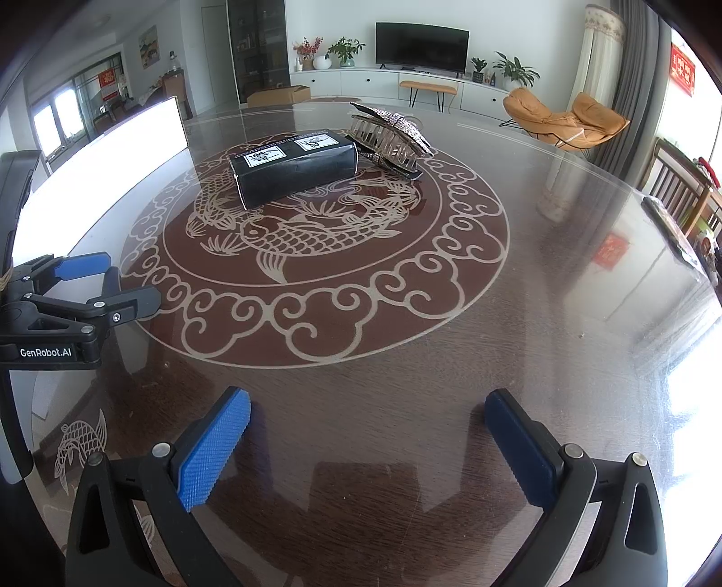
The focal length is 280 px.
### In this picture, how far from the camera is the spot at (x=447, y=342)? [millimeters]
131

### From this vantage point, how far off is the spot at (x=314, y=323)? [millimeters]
137

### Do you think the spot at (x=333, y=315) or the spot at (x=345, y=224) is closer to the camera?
spot at (x=333, y=315)

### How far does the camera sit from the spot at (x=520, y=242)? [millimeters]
178

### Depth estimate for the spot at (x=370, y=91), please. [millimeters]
2032

